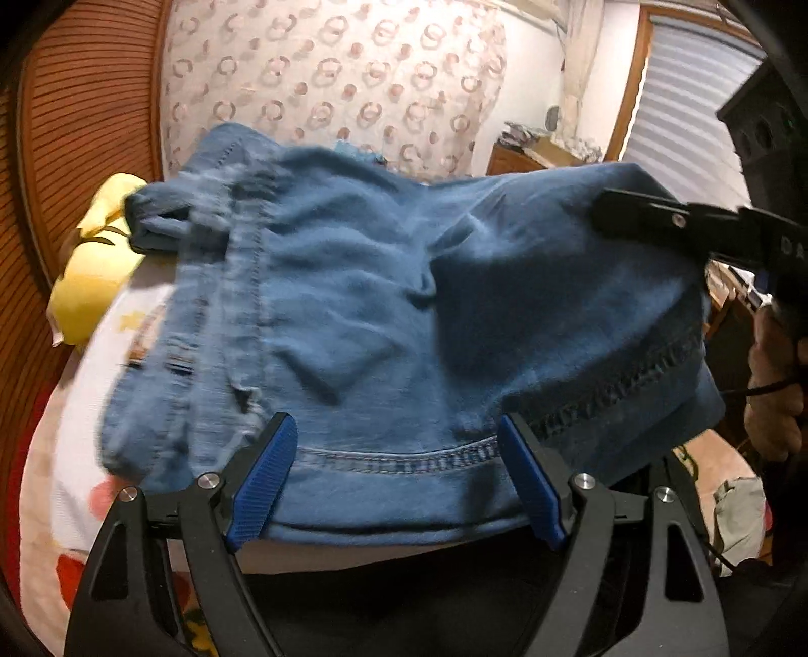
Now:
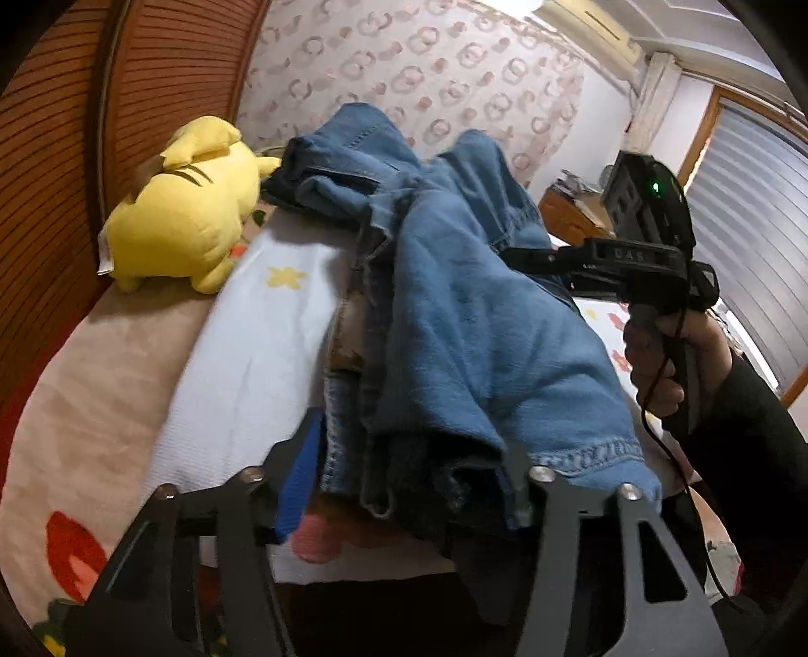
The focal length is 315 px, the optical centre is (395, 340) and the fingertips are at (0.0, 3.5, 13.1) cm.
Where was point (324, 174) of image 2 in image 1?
[152, 216]
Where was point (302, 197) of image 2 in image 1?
[140, 242]
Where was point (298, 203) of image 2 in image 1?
[143, 248]
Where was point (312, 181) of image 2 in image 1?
[141, 225]
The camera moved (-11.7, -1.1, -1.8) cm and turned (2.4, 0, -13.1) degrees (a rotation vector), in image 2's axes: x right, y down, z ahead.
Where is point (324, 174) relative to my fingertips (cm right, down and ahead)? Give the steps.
In image 1: (152, 216)
Lens distortion: too large to triangulate
Depth by eye ≈ 20.3 cm
Right of the camera ≈ -5.2 cm
Down from the camera ≈ -12.1 cm
From the fingertips = (right, down, depth) − fingertips = (-5.2, -12.1, 20.3) − (0.0, 3.5, 13.1) = (-5.2, -15.6, 7.2) cm
Is that point where the fingertips would close? no
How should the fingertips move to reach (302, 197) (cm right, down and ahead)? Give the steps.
In image 1: (140, 242)
Lens distortion: too large to triangulate
Depth by eye ≈ 20.6 cm
Right of the camera ≈ -6.8 cm
Down from the camera ≈ -10.5 cm
From the fingertips = (right, down, depth) − fingertips = (-6.8, -10.5, 20.6) − (0.0, 3.5, 13.1) = (-6.8, -14.0, 7.5) cm
Is that point where the fingertips would close? no
